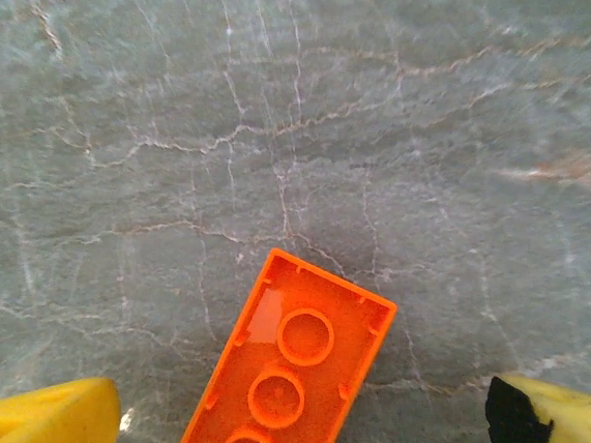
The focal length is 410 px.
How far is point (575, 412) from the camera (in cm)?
7.1
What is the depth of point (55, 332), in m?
0.11
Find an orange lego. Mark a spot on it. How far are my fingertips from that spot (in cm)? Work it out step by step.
Where the fingertips would meet: pixel (296, 398), depth: about 9.4 cm
Orange lego: pixel (303, 344), depth: about 9.7 cm
Ahead = object depth - fingertip depth = 9.7 - 9.4 = 0.3 cm
Right of the fingertips: about 0.2 cm
Down from the fingertips: about -1.2 cm
Straight-line distance = sqrt(ahead^2 + right^2 + down^2) = sqrt(0.3^2 + 0.2^2 + (-1.2)^2) = 1.3 cm
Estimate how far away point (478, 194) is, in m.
0.10
